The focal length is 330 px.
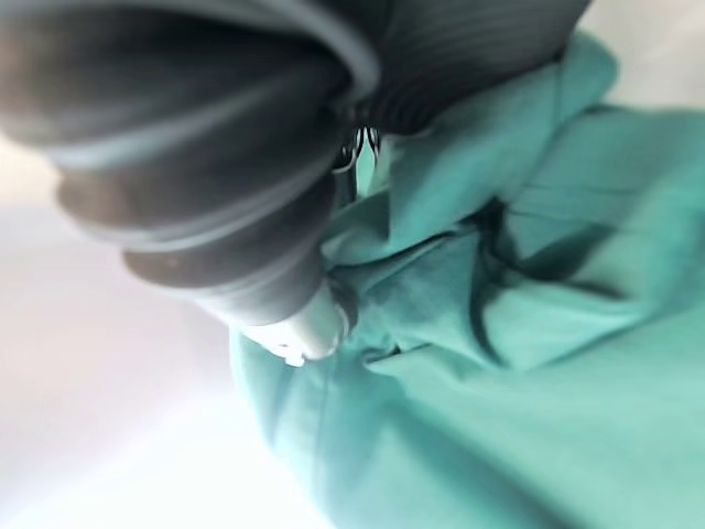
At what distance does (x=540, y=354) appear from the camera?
0.404 ft

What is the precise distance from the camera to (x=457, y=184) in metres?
0.12

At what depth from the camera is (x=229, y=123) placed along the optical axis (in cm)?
5.8

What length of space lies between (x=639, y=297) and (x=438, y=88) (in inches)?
3.75

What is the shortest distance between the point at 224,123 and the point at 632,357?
0.464ft

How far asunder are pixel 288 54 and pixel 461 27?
6.1 cm

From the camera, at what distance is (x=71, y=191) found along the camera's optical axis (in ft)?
0.22

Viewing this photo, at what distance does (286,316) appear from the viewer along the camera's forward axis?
10.7 centimetres

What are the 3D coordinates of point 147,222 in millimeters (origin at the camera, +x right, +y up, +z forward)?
(-42, 12, 71)

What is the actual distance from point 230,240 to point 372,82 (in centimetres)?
4.7

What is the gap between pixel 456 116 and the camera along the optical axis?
0.393ft

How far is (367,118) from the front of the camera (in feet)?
0.33

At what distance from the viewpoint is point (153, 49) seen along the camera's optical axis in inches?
1.86

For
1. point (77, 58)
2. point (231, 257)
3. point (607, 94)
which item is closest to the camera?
point (77, 58)

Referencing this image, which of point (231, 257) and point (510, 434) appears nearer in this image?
point (231, 257)

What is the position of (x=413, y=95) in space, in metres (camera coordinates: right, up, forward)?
(0.022, 0.058, 0.106)

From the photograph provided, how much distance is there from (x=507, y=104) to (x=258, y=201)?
0.317ft

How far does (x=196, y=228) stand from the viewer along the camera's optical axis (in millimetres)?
70

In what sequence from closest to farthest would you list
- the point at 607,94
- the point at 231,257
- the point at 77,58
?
the point at 77,58, the point at 231,257, the point at 607,94

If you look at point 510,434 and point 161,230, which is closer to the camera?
point 161,230

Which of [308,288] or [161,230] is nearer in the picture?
[161,230]

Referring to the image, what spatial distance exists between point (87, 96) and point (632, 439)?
7.28 inches

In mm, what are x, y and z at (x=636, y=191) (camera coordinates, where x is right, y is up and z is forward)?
(98, 29, 110)
